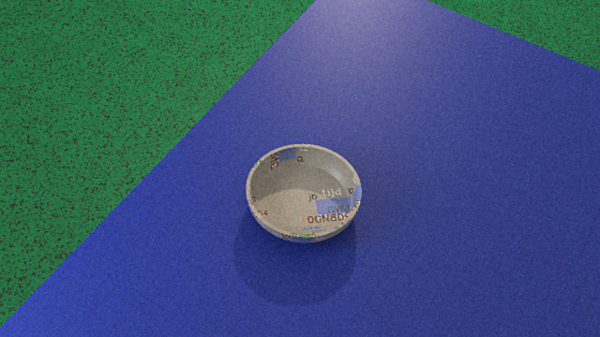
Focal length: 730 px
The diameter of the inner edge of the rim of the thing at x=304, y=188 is 12.1 cm.
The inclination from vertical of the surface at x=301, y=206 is 90 deg.
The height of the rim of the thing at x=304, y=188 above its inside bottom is 2.4 cm.
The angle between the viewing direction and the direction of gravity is 38 deg.
